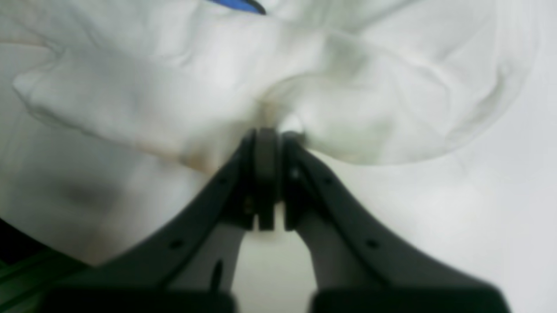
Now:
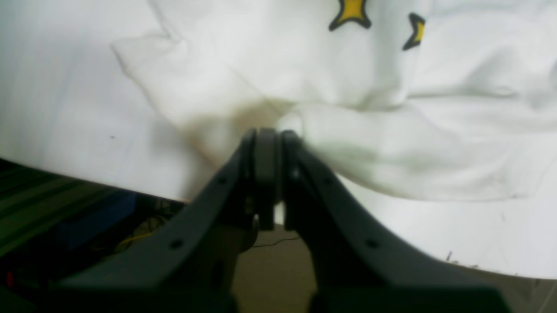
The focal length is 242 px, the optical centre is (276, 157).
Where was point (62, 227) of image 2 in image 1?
hidden
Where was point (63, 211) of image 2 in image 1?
hidden
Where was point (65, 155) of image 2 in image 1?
hidden
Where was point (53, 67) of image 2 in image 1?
[158, 186]
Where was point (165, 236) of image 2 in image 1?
on the gripper
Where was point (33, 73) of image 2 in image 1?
[138, 189]
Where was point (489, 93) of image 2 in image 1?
out of view
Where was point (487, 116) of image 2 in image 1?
out of view
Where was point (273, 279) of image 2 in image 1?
out of view
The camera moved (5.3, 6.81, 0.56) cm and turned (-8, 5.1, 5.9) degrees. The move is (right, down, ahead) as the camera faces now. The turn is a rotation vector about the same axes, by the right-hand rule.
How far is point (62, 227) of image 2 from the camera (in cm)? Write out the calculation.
Same point in image 1: hidden, so can't triangulate
Depth ≈ 31.2 cm
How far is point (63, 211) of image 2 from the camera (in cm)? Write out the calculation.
Same point in image 1: hidden, so can't triangulate
Depth ≈ 31.1 cm
